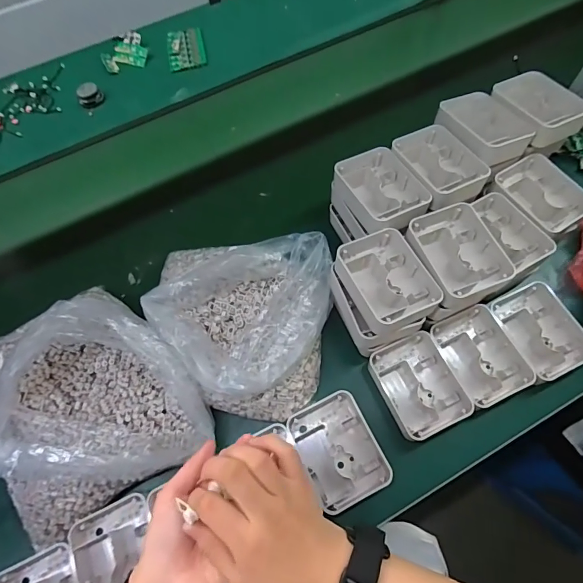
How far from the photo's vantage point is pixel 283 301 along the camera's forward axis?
1.906 feet

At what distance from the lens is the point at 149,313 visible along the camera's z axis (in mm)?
541

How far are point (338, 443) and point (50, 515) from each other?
369 millimetres

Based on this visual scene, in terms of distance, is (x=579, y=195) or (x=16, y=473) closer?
(x=16, y=473)

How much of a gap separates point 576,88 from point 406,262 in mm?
515

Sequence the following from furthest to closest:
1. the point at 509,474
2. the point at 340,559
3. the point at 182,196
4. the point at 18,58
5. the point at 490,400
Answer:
the point at 509,474, the point at 182,196, the point at 490,400, the point at 18,58, the point at 340,559

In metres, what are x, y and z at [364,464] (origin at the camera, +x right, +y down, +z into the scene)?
(0.098, 0.234, 0.543)

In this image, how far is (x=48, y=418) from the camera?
51.7 cm

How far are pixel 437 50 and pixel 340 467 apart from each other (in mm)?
1002

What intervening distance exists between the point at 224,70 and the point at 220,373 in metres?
0.724

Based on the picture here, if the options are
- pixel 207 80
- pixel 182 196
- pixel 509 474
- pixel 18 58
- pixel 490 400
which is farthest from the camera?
pixel 509 474

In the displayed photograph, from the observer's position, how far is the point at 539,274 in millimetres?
649

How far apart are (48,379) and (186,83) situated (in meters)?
0.671

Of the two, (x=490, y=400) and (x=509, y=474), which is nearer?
(x=490, y=400)

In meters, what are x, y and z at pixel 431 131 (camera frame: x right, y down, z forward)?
(0.225, -0.257, 0.625)

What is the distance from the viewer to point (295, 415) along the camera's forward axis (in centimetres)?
54.6

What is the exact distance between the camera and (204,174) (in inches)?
29.32

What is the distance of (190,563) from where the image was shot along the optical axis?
0.296 metres

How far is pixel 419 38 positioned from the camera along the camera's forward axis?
3.122ft

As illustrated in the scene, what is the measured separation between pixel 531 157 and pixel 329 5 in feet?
2.066

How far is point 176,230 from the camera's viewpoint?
0.773m

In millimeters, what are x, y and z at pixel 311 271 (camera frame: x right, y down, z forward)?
(29, -29, 574)
